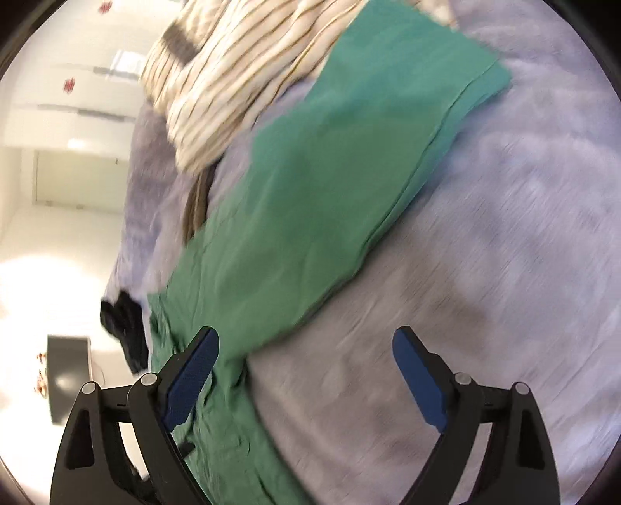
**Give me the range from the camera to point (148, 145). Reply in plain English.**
It's roughly 457 millimetres from the lens.

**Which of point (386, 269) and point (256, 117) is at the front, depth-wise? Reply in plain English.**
Point (386, 269), by the look of it.

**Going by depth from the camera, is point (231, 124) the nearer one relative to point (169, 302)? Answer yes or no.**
Yes.

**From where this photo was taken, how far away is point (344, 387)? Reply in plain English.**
The depth is 146 millimetres.

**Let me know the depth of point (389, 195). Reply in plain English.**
About 137 millimetres from the camera.

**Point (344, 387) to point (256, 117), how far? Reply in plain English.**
They're about 323 millimetres apart.

